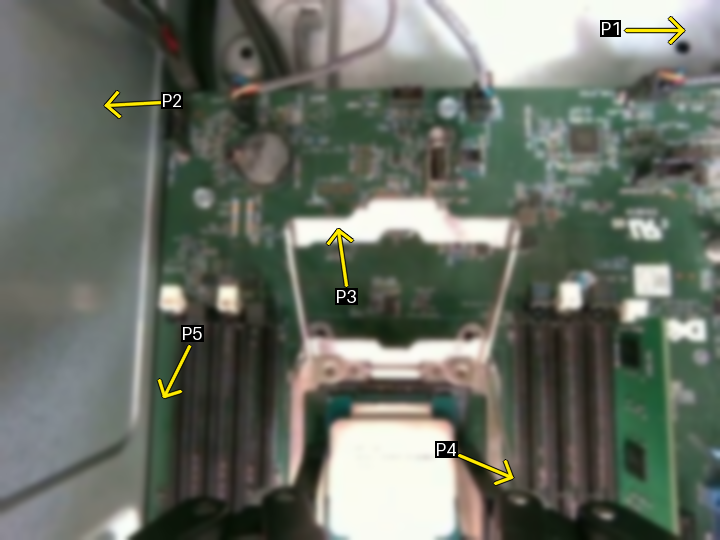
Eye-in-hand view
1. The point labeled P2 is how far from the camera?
I'd estimate 14.2 cm.
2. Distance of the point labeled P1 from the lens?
I'd estimate 18.6 cm.
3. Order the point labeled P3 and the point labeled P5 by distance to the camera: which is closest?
The point labeled P3, I think.
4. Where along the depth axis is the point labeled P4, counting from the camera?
Maybe 15.6 cm.
